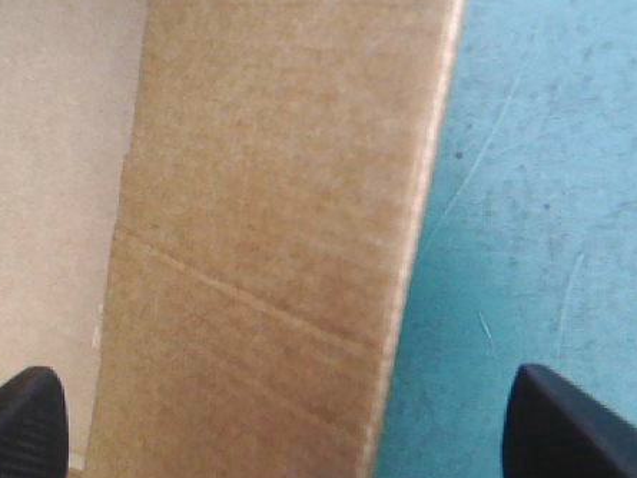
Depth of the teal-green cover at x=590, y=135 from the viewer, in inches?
Roughly 8.9 in from the viewpoint.

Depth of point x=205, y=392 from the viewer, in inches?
Roughly 6.5 in from the viewpoint.

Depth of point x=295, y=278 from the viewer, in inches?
Roughly 5.7 in from the viewpoint.

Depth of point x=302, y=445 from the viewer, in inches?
Roughly 5.6 in from the viewpoint.

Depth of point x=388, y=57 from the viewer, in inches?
Roughly 5.1 in from the viewpoint.

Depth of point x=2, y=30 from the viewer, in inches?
Roughly 9.5 in from the viewpoint.

